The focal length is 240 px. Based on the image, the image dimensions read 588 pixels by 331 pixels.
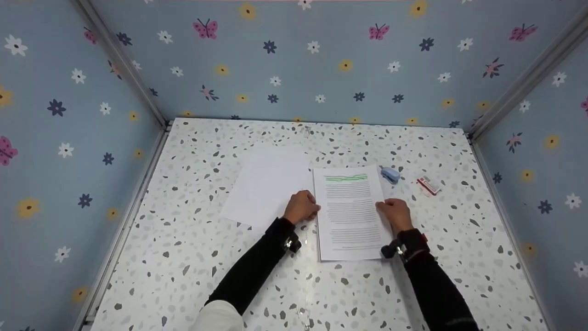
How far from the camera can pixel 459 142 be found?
0.893 metres

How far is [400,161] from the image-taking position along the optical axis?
33.22 inches

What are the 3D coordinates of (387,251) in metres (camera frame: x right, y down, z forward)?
(0.225, 0.214, 0.626)

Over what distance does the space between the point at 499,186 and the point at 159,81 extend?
47.32 inches

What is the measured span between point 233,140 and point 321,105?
0.338 metres

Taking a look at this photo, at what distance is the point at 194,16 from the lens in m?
0.628

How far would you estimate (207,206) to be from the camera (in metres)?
0.739

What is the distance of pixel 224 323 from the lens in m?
0.391

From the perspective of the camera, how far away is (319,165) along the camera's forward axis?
32.28 inches

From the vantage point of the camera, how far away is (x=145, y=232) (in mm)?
691

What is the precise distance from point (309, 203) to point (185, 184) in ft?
1.335

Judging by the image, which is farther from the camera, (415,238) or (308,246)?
(308,246)

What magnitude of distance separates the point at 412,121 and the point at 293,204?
0.576 metres

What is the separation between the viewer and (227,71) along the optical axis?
2.499 feet

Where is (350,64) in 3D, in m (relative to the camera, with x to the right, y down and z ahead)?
(0.152, -0.315, 0.731)

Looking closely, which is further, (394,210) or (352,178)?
(352,178)

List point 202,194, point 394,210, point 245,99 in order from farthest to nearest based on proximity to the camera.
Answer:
point 245,99
point 202,194
point 394,210

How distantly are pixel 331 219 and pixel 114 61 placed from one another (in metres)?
0.779

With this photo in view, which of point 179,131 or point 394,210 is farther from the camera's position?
point 179,131

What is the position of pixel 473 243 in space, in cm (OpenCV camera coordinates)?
(49.9, 21.7, 69.7)

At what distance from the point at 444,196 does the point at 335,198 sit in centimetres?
35.5

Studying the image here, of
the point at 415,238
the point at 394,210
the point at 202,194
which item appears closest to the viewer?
the point at 415,238

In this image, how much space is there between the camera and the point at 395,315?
597 millimetres
